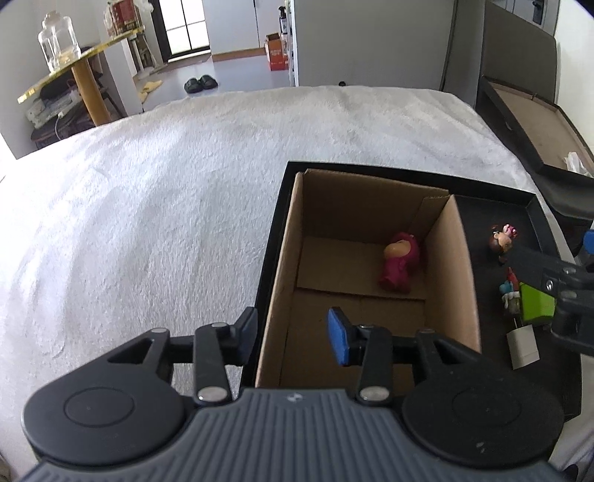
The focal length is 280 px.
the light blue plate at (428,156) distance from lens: can't see any light blue plate
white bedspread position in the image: (149,208)
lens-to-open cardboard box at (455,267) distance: 20.2 cm
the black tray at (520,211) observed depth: 31.8 cm
